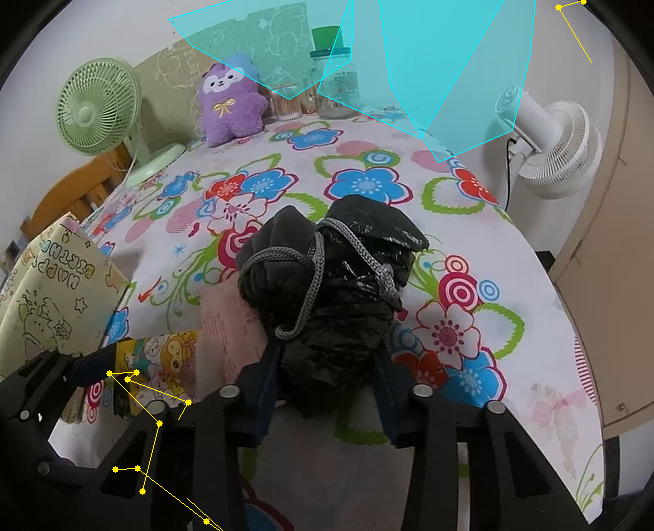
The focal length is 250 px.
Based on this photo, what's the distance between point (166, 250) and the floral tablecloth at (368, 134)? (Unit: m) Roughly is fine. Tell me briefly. That's roughly 0.30 metres.
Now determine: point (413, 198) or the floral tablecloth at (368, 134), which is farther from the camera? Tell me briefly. Probably the floral tablecloth at (368, 134).
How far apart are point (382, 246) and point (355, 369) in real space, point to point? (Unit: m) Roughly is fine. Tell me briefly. Somewhere around 0.05 metres.
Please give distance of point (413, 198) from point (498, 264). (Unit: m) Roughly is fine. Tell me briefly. About 0.09 metres.
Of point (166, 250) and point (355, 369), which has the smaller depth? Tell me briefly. Point (355, 369) sits closer.
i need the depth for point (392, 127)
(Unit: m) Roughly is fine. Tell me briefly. About 0.33 metres.
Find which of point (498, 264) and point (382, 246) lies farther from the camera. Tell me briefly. I'd go with point (498, 264).
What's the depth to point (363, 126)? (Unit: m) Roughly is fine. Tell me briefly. Roughly 0.35 metres from the viewpoint.
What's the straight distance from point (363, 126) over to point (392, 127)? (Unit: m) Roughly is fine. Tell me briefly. About 0.05 metres apart.
